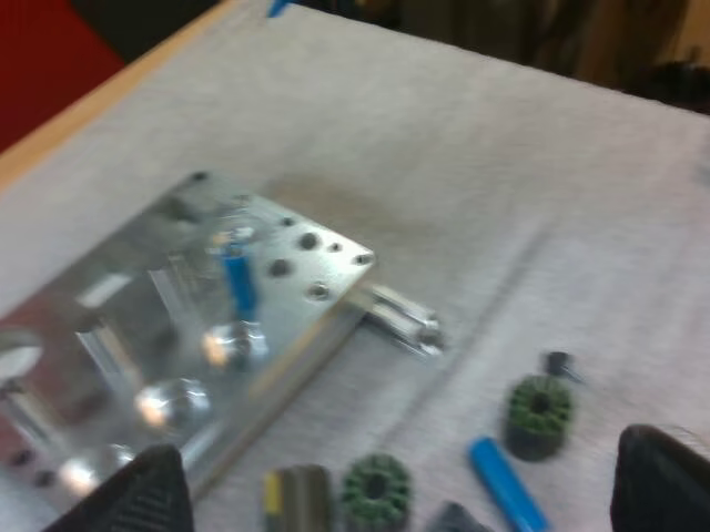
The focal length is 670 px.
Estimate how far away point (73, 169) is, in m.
0.616
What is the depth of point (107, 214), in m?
0.572
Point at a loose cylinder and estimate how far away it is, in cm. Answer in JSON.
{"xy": [505, 500], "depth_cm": 37.2}
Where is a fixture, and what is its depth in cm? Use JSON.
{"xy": [168, 334], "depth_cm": 42.2}
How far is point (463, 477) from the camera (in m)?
0.400
